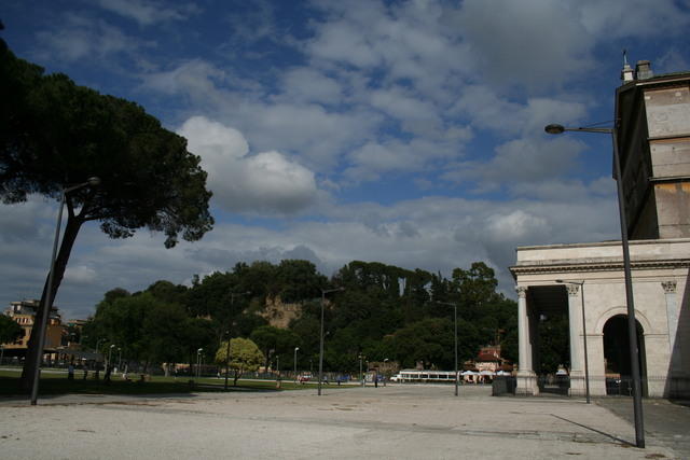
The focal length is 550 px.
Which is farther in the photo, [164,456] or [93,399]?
[93,399]

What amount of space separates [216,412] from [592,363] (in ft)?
106

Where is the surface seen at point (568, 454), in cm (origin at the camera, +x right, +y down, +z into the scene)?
(433, 434, 1071)

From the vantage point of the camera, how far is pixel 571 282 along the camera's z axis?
135ft

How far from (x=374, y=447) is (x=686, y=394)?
35.5 metres

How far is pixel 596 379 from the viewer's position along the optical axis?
40.6m

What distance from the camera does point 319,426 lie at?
15391mm

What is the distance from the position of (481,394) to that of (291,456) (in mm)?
41210

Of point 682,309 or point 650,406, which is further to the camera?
point 682,309

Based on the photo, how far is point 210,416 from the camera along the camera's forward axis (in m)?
17.4

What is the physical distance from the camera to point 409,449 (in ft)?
35.3

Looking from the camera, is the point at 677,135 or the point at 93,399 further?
the point at 677,135

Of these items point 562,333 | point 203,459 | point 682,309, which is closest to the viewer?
point 203,459

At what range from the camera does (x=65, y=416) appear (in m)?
15.3

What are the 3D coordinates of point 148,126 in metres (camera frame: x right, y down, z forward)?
(-10.67, -5.61, 29.98)

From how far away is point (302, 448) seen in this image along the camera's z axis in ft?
34.6

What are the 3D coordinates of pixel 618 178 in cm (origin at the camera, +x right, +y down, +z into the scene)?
(711, -135, 1438)

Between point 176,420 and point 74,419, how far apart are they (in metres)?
2.56

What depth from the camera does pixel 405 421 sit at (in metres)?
17.9

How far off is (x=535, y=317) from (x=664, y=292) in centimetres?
1623

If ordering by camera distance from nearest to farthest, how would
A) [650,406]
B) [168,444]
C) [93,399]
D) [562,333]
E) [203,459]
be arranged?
[203,459] < [168,444] < [93,399] < [650,406] < [562,333]

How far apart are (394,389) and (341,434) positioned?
47.6 metres

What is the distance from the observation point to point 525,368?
43812 mm
